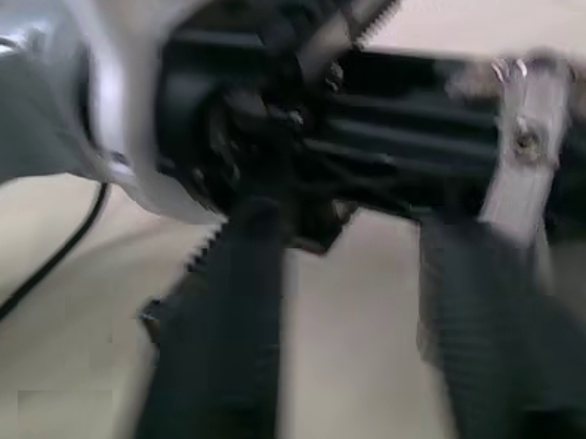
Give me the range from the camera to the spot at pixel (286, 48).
115 millimeters
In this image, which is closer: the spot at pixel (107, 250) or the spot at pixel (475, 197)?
the spot at pixel (475, 197)
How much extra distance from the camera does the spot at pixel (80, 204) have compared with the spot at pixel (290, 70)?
174 millimeters
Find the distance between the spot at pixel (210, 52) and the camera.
118 millimeters
